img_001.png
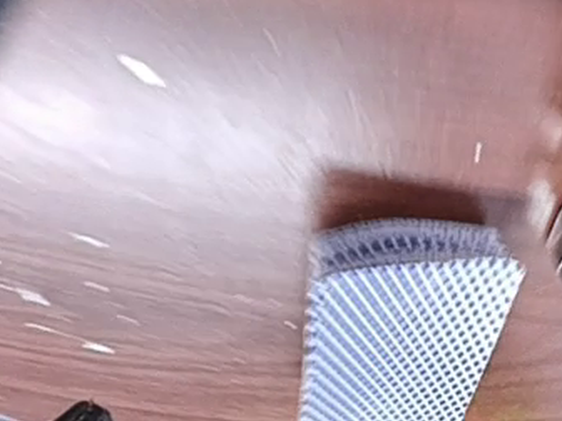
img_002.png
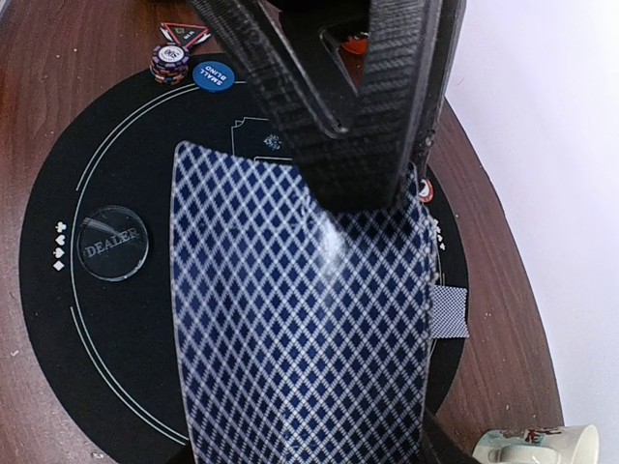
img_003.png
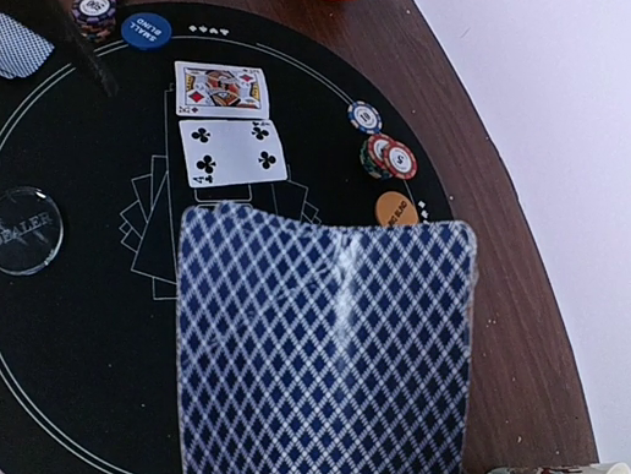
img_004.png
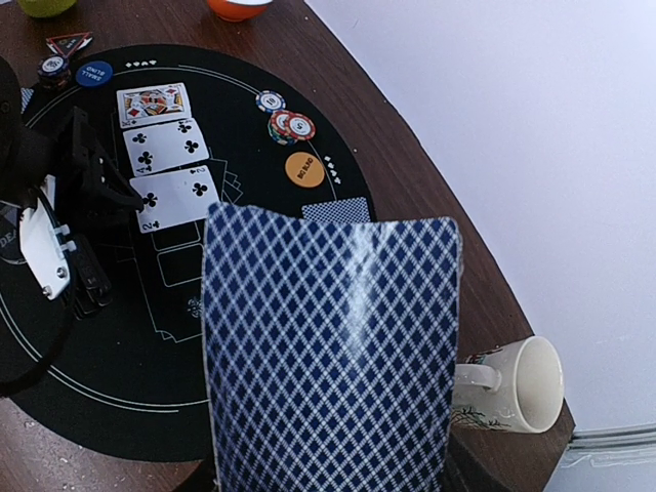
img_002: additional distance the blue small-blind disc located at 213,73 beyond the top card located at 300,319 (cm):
26
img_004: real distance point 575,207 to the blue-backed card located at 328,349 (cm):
47
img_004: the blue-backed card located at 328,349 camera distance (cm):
7
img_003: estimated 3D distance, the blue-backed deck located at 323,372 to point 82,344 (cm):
23
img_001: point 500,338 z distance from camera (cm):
21
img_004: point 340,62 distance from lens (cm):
53
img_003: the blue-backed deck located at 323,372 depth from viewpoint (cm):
7
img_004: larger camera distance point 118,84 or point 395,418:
point 118,84
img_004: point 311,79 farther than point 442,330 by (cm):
41
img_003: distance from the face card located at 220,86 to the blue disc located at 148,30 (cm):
9
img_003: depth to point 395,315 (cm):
7
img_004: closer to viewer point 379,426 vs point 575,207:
point 379,426
